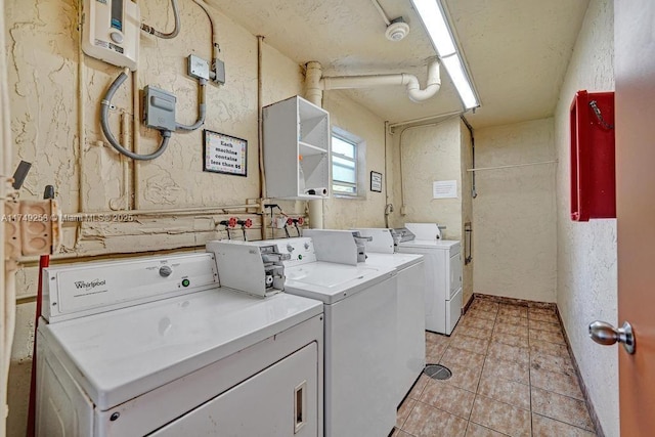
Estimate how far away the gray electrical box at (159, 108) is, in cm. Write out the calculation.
Endpoints: (159, 88), (159, 130)
Actual size ≈ 21.4 cm
Size in pixels = 130 − 88 = 42 px
Focal length ≈ 280 px
Depth = focal length × actual size ÷ size in pixels = 280 × 21.4 ÷ 42 = 142.7 cm
